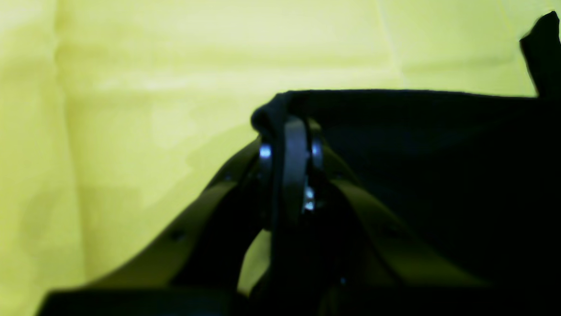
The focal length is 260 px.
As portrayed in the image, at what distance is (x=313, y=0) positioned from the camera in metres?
0.199

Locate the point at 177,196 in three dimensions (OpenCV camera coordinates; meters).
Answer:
(-0.056, 0.021, 0.142)

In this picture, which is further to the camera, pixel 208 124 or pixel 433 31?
pixel 433 31

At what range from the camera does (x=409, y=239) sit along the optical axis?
6.5cm

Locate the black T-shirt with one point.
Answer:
(427,138)

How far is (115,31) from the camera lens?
0.484ft

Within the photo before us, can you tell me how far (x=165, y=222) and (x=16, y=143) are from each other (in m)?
0.078

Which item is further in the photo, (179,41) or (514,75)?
(514,75)

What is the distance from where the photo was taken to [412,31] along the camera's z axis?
0.231 meters

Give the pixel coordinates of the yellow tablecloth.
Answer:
(164, 52)

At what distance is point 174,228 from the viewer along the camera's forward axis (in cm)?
6.8

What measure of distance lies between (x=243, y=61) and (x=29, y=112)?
115 mm

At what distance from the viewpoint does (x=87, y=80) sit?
0.454ft

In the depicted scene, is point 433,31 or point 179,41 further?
point 433,31

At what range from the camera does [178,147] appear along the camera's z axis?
0.482ft

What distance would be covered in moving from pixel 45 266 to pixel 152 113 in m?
0.086

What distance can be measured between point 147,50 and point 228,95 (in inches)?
2.07

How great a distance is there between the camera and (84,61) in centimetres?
14.0

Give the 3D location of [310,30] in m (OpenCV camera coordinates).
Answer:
(0.022, -0.096, 0.193)
